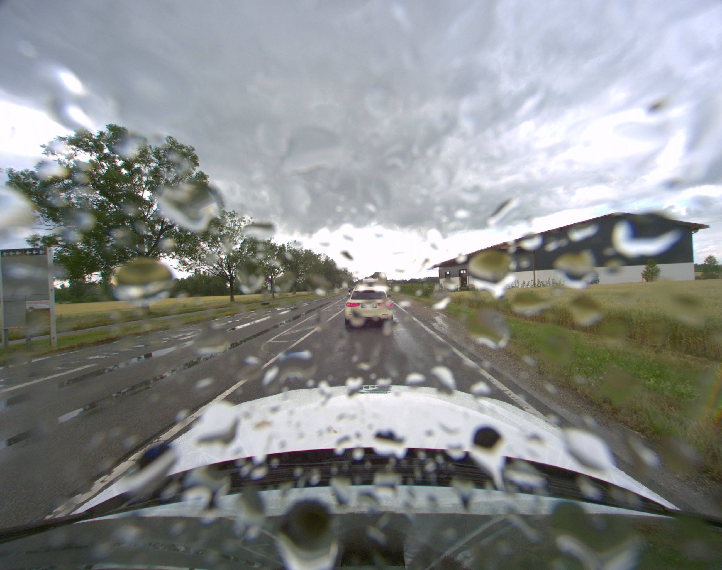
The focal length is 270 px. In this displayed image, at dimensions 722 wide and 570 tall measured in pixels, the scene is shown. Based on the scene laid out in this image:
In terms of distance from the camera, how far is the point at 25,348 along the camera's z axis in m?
8.93

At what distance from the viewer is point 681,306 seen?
7.50 metres

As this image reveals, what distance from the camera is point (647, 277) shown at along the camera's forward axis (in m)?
34.1

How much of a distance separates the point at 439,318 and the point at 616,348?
6.80 metres

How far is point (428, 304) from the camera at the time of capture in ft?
71.8

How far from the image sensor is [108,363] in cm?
626

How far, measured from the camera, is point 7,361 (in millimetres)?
7476

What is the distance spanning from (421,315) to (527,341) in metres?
7.53

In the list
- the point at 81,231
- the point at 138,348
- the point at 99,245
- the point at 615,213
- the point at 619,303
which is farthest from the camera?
the point at 615,213

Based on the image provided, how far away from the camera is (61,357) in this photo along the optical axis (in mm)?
7495

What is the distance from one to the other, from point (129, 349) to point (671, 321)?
47.5ft

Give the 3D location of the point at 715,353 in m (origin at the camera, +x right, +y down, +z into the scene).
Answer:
(7.31, 1.45, 5.65)

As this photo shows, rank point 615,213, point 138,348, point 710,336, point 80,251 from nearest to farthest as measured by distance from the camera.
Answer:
point 710,336 → point 138,348 → point 80,251 → point 615,213

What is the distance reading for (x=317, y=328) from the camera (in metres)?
9.72

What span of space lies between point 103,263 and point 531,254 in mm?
47852

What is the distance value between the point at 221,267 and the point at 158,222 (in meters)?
9.32

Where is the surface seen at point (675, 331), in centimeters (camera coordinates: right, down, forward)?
(749, 115, 655)

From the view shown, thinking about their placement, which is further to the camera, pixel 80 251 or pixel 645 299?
pixel 80 251

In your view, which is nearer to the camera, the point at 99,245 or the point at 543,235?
the point at 99,245

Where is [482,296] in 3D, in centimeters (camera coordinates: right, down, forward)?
(768, 86, 1779)

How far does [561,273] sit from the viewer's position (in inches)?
1524

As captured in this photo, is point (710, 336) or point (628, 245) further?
point (628, 245)

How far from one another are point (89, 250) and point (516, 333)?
23735 mm
